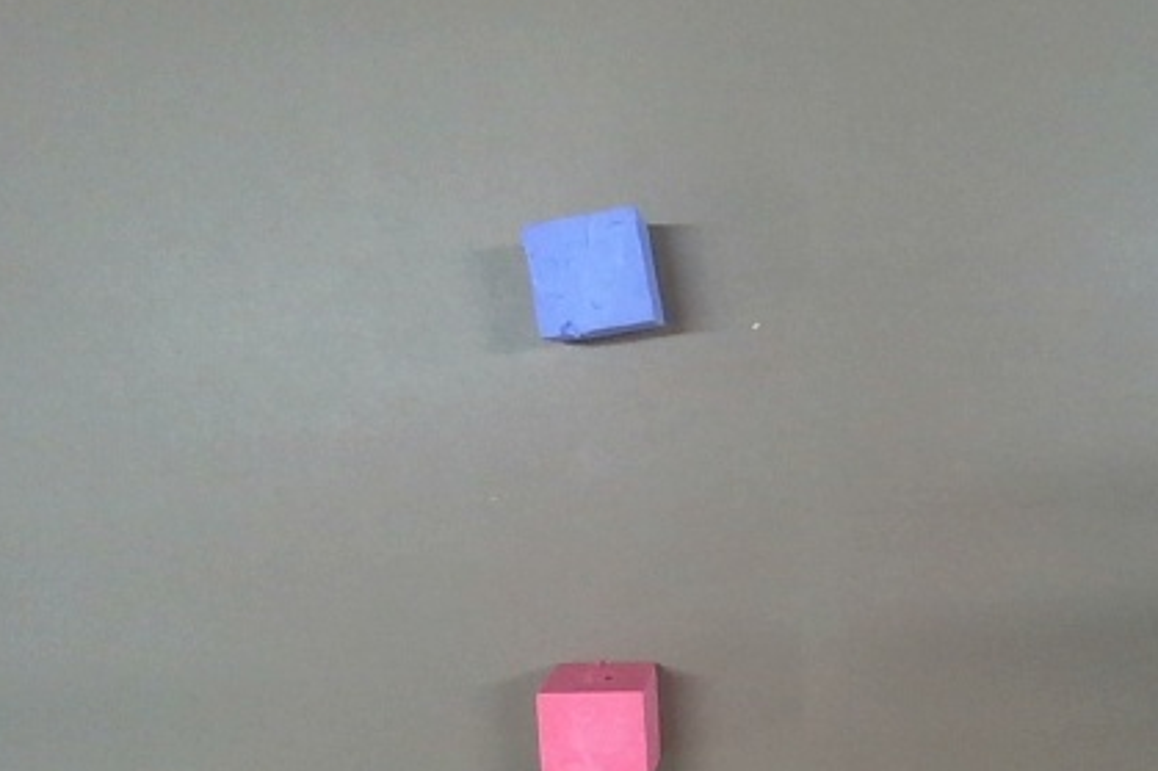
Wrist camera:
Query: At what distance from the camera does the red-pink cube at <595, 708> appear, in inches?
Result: 23.3 in
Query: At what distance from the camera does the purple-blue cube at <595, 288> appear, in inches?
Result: 21.9 in
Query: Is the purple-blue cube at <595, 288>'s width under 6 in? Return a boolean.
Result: true
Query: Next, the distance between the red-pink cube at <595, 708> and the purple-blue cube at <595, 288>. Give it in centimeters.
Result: 22.7 cm
